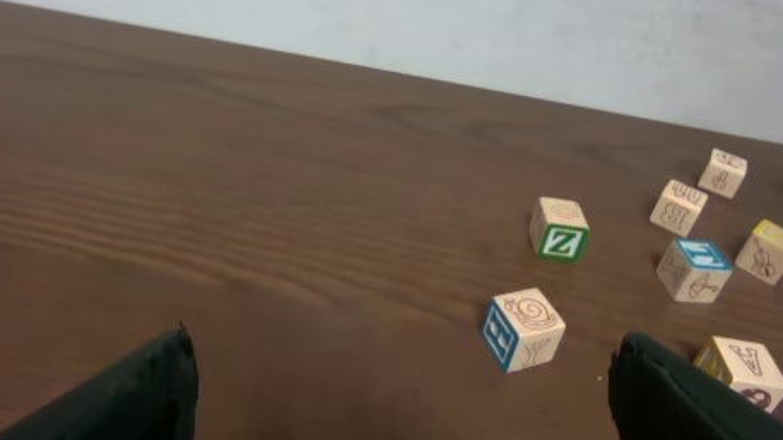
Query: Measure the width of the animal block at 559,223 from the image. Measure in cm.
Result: Just about 3.9cm.
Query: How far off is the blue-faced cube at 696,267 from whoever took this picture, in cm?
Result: About 35.1cm.
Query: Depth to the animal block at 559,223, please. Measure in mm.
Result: About 368mm from the camera.
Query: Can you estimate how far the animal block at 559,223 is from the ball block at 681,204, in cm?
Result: Close to 12.0cm.
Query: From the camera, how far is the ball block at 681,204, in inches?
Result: I'd say 16.6in.
